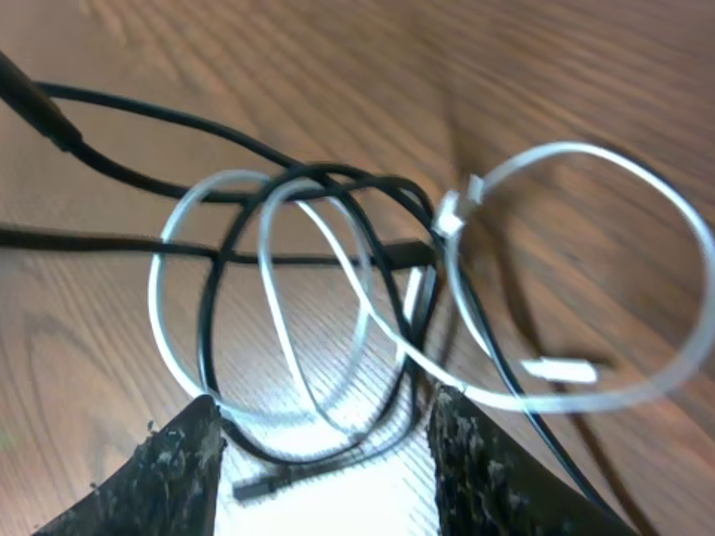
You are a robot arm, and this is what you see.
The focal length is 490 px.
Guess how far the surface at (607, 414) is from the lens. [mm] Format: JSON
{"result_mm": 197}
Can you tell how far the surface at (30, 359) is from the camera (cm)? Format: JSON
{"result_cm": 33.8}
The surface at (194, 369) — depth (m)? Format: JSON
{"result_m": 0.277}
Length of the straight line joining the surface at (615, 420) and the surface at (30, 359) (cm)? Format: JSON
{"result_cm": 37.2}
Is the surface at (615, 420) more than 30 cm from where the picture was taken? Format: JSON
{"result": false}
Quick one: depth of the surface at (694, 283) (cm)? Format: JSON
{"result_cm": 19.3}
